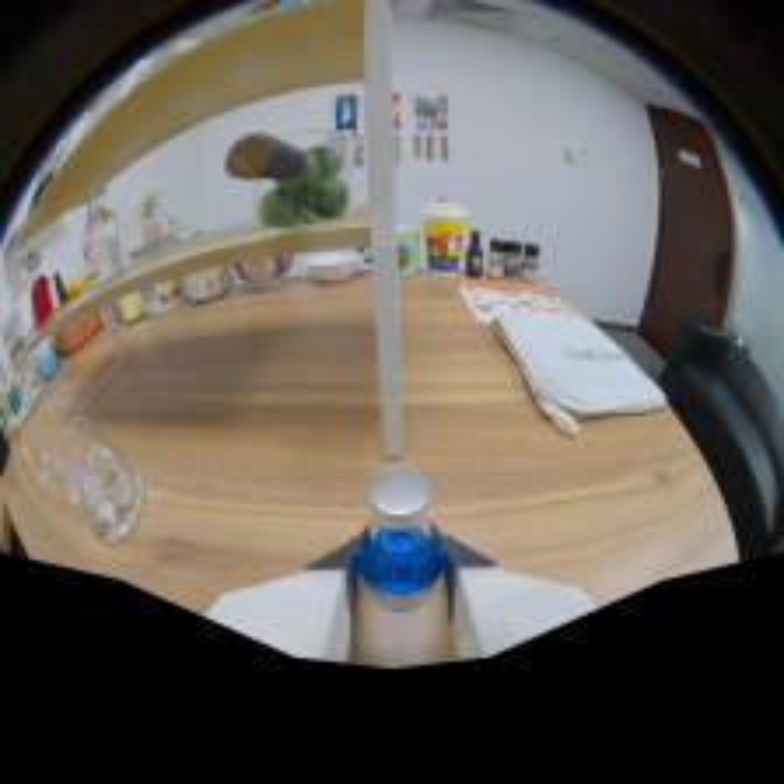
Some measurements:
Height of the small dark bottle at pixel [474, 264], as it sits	9 cm
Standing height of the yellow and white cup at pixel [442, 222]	15 cm
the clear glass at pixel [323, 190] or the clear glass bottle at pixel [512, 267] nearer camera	The clear glass
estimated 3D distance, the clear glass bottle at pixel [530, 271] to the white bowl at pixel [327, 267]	41 cm
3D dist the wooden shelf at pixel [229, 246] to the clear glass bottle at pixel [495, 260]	55 cm
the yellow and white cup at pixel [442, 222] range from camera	49 cm
